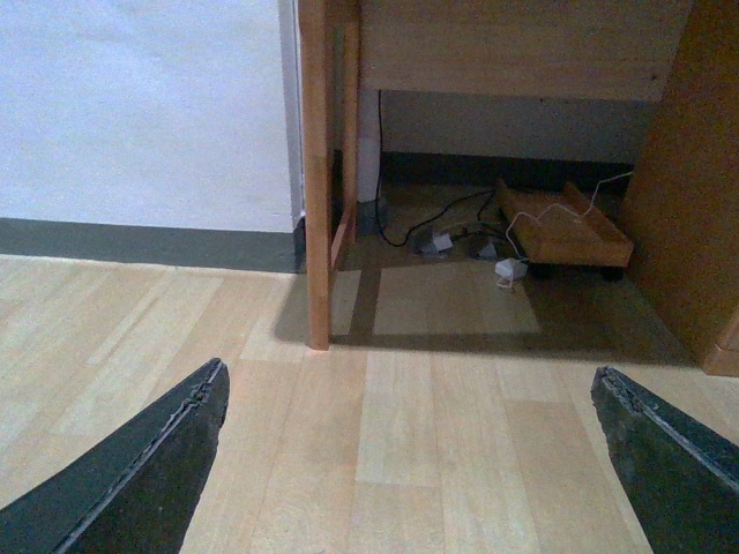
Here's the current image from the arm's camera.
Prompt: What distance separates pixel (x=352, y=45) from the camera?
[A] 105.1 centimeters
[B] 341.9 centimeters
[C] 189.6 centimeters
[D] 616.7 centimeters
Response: [A] 105.1 centimeters

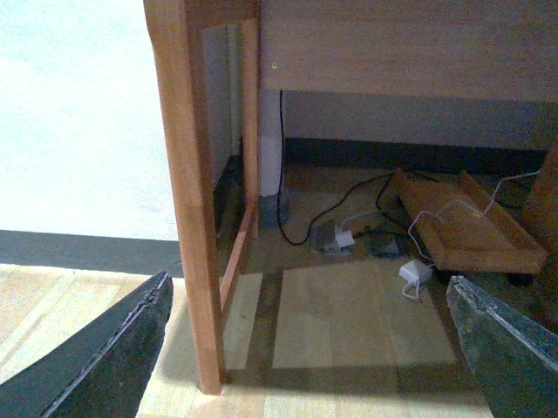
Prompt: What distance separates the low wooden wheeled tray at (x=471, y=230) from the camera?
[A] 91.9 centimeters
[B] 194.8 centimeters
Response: [A] 91.9 centimeters

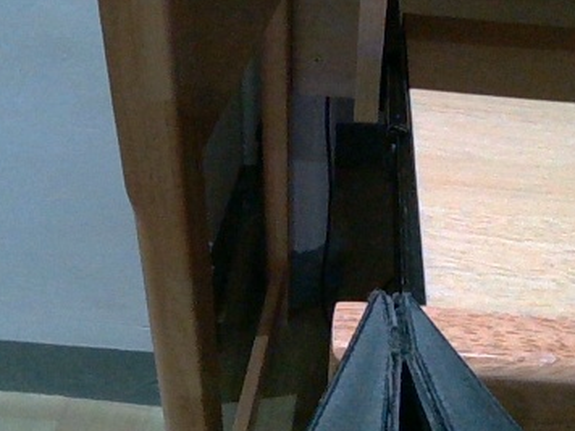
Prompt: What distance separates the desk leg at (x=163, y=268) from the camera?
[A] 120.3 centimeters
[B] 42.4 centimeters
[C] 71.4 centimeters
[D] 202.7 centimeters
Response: [B] 42.4 centimeters

